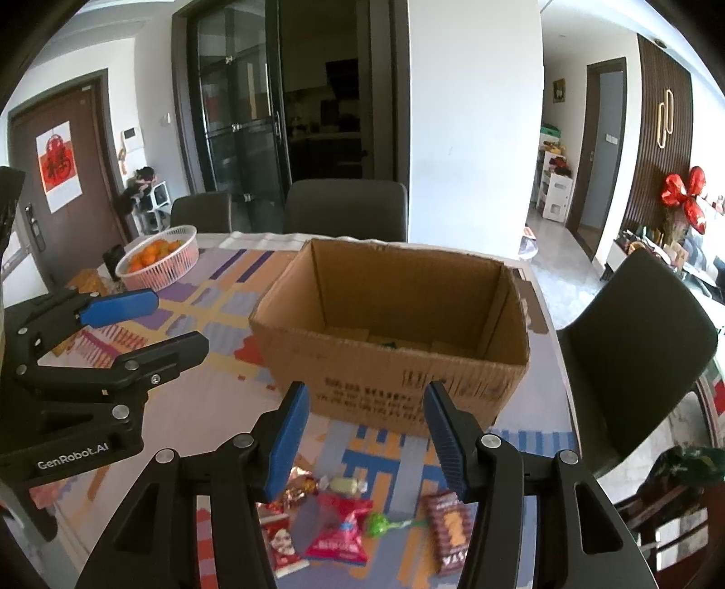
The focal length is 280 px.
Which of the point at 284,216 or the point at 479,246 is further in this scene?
the point at 479,246

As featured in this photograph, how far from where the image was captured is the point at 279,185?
1.521 meters

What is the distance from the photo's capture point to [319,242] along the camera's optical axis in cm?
31.8

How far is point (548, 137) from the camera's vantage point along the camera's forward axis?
8.293ft

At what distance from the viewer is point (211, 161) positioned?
1.526m

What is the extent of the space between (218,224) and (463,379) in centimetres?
88.2

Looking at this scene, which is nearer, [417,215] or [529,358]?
[529,358]

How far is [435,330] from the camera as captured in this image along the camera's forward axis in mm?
361

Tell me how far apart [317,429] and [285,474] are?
0.239 m

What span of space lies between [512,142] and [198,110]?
6.252 ft

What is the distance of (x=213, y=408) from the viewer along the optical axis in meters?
0.313

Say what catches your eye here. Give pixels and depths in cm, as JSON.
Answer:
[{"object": "brown biscuit packet", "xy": [451, 533], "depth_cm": 19.2}, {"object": "green lollipop", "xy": [379, 526], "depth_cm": 19.5}, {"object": "red packet", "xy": [338, 539], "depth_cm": 18.0}, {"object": "open cardboard box", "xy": [390, 376], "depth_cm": 21.3}]

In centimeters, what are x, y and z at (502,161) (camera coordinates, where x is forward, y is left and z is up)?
(102.4, -61.3, 67.9)

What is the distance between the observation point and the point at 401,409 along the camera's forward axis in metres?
0.245

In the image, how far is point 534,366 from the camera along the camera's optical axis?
0.346 m

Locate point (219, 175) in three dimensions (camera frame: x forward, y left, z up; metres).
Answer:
(1.616, 1.046, 0.971)

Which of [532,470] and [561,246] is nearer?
[532,470]

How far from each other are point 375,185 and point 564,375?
2.084ft
